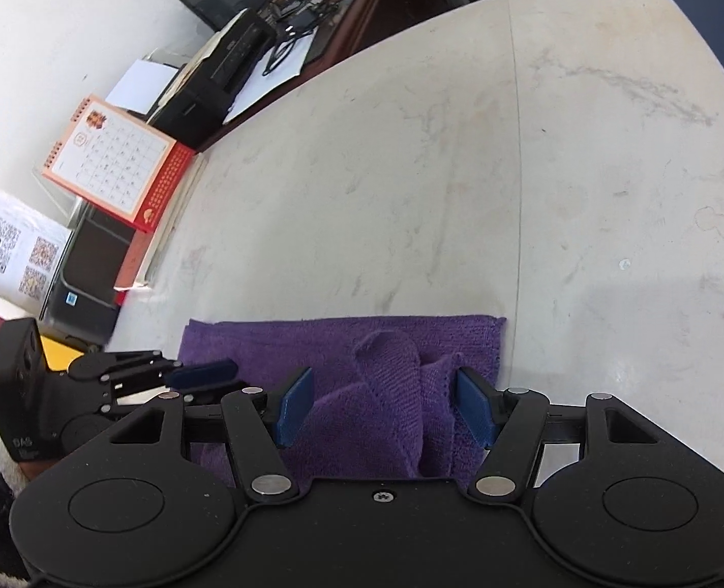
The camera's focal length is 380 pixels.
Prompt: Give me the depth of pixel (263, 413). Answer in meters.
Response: 0.092 metres

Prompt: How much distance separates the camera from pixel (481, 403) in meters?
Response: 0.099 metres

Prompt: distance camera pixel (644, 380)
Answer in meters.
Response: 0.121 metres

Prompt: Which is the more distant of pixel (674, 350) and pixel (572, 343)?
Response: Pixel (572, 343)

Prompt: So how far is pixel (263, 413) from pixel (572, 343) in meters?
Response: 0.132 metres

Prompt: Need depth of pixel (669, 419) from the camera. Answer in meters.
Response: 0.108 metres

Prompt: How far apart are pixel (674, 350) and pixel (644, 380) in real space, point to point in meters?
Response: 0.019 metres

